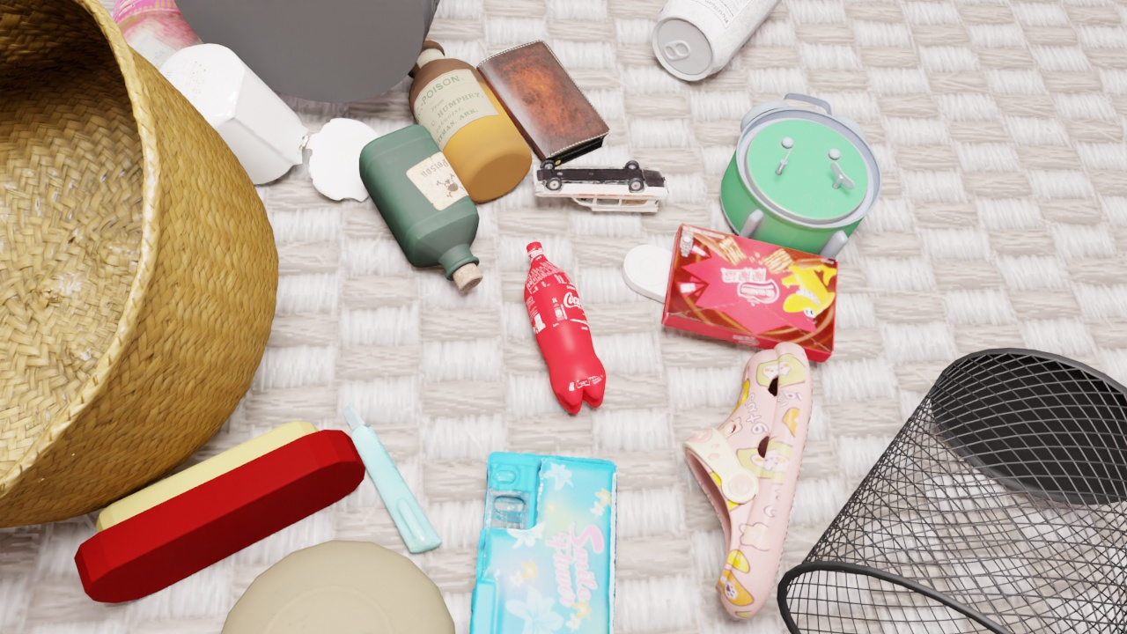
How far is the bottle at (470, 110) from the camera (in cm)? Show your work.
Edge pixels: (418, 56), (513, 189)
Actual size across the view ≈ 13.9 cm
Size in the image = √((513 − 418)² + (189 − 56)²) = 163 px
Focal length ≈ 810 px
Depth = focal length × actual size ÷ size in the image = 810 × 13.9 ÷ 163 = 69.1 cm
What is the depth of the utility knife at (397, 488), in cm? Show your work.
Edge pixels: (344, 408), (429, 550)
Actual size across the view ≈ 11.6 cm
Size in the image = √((429 − 344)² + (550 − 408)²) = 165 px
Depth = focal length × actual size ÷ size in the image = 810 × 11.6 ÷ 165 = 56.9 cm
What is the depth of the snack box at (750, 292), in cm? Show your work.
Edge pixels: (668, 273), (836, 312)
Actual size across the view ≈ 13.7 cm
Size in the image = √((836 − 668)² + (312 − 273)²) = 172 px
Depth = focal length × actual size ÷ size in the image = 810 × 13.7 ÷ 172 = 64.5 cm
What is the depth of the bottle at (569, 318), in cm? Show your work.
Edge pixels: (535, 241), (591, 407)
Actual size across the view ≈ 13.4 cm
Size in the image = √((591 − 535)² + (407 − 241)²) = 175 px
Depth = focal length × actual size ÷ size in the image = 810 × 13.4 ÷ 175 = 62.0 cm
